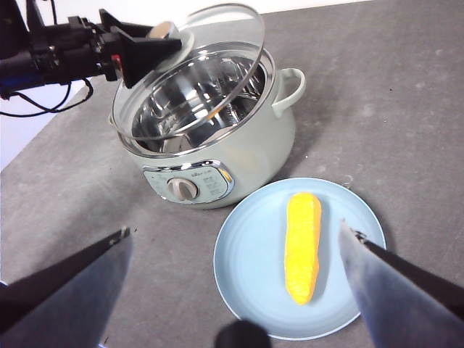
Would moving the gripper 520 mm in its pointing direction leave it still before the light-blue plate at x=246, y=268? True or false?
Answer:
False
Relative to my fingertips, how far to the side is the light-blue plate? Measure in millimeters.
Answer:
Maybe 11 mm right.
Should the hand be moved left or right to match up with the yellow-orange corn?
Answer:
It's right for the yellow-orange corn.
how far till the fingertips are even with the yellow-orange corn
Measure in millimeters.
Answer:
The yellow-orange corn: 203 mm.
Estimate the distance from the camera to the sage-green steamer. Measure in millimeters.
Answer:
The depth is 391 mm.
